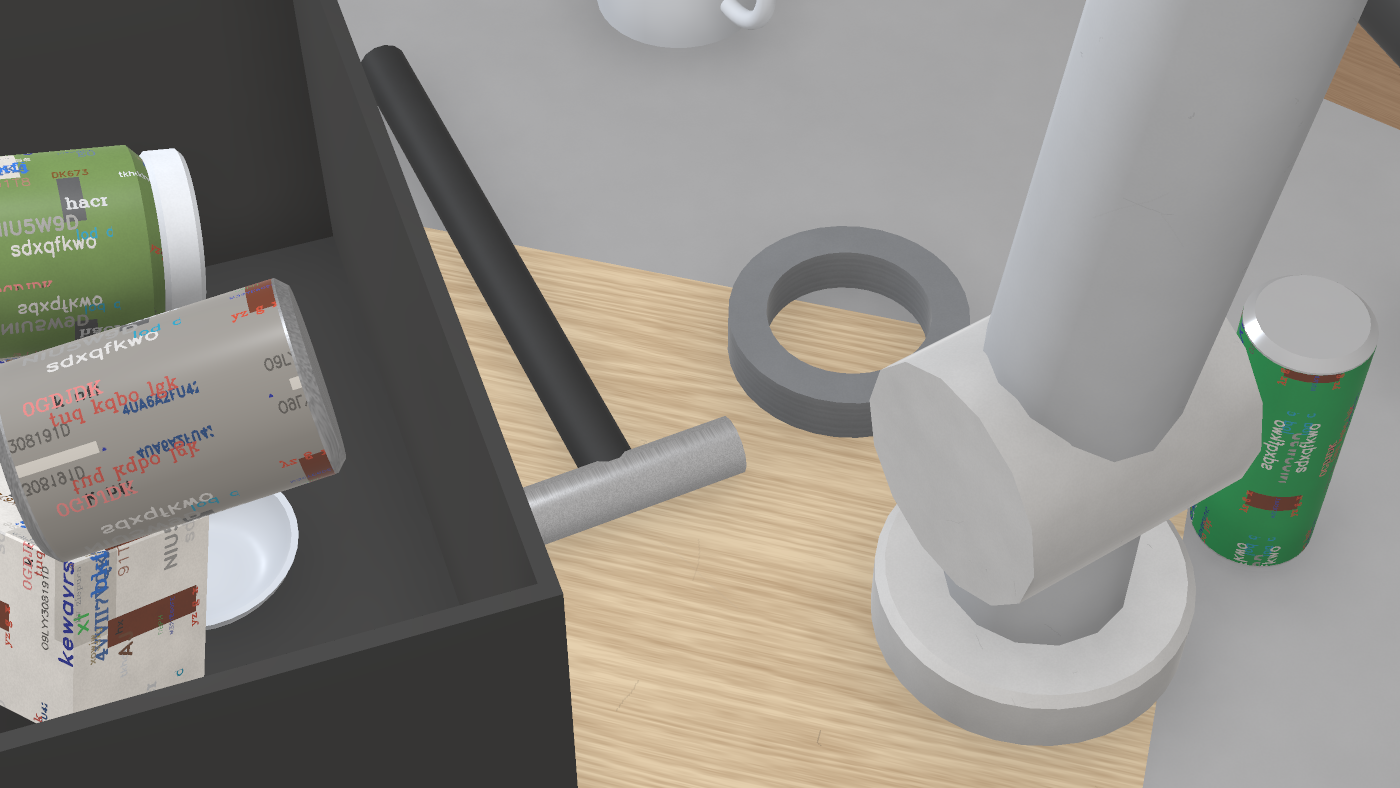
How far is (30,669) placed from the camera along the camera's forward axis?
83.9 centimetres

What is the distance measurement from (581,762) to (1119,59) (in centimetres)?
38.8

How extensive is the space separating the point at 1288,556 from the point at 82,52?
56.1cm

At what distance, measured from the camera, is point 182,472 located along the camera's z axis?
0.78m

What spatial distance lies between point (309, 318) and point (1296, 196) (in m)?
0.49

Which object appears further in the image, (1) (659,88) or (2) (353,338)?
(1) (659,88)

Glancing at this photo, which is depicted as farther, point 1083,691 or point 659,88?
point 659,88

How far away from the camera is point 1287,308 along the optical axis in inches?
35.05

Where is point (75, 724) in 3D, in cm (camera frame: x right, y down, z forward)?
(-18.3, 9.7, 66.2)

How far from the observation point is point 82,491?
0.77 meters

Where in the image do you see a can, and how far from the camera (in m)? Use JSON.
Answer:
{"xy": [1302, 416], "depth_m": 0.893}

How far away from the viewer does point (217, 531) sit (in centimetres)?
97.5

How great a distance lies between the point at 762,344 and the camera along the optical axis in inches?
40.32

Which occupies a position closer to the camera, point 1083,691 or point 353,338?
point 1083,691

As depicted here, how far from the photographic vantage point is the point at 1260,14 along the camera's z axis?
2.043 ft

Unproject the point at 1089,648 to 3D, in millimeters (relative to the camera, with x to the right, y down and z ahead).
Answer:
(156, 102, 903)

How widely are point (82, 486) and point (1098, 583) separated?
384 millimetres

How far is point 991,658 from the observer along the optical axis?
0.90 metres
